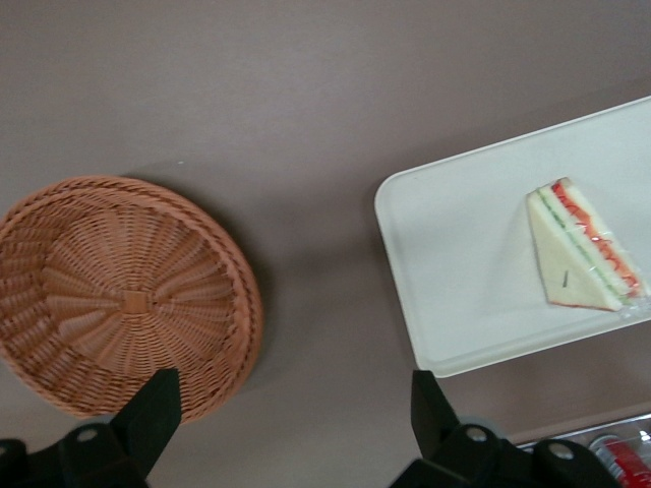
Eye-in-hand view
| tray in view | true |
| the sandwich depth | 16 inches |
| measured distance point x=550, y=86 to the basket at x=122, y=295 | 20 inches |
